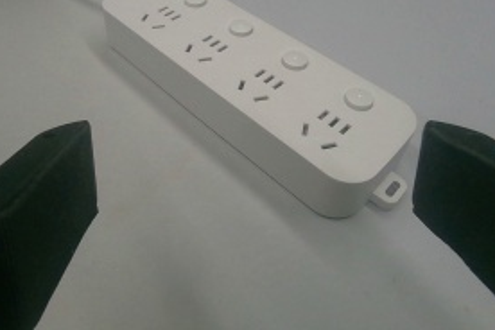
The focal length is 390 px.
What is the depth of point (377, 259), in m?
0.18
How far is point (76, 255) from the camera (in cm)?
17.3
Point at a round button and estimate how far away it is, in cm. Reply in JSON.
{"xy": [357, 97], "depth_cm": 19.9}
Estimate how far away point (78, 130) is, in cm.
8.7
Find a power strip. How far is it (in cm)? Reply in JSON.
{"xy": [316, 124], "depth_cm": 18.8}
